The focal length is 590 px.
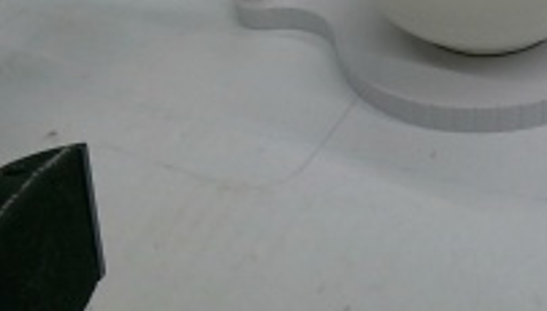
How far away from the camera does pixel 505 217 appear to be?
0.24 metres

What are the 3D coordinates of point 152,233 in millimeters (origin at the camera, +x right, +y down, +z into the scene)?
(-56, 37, 282)

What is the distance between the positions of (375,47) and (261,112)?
0.07m

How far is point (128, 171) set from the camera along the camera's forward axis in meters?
0.32

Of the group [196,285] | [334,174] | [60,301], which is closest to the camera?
[60,301]

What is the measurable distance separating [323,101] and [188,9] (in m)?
0.17

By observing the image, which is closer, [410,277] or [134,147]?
[410,277]

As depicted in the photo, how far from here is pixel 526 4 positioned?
0.777 feet

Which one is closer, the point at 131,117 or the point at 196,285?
the point at 196,285

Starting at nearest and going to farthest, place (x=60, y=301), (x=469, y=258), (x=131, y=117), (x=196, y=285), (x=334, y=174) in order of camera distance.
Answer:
(x=60, y=301) → (x=469, y=258) → (x=196, y=285) → (x=334, y=174) → (x=131, y=117)

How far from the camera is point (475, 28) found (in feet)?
0.83

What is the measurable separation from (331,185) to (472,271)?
0.08 metres

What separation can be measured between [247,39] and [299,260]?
0.18m

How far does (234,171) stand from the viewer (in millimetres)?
298

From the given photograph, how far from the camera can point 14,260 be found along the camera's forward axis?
72mm

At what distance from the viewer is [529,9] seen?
0.24 metres

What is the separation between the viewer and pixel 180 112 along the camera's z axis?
0.35 meters

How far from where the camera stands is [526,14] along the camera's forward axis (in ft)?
0.80

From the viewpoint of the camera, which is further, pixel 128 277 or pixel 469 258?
pixel 128 277

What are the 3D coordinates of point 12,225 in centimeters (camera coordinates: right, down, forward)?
(-3.0, 0.8, 7.1)

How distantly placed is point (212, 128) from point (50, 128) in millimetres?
111

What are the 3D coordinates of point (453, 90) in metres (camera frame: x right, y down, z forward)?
(0.087, -0.031, 0.279)
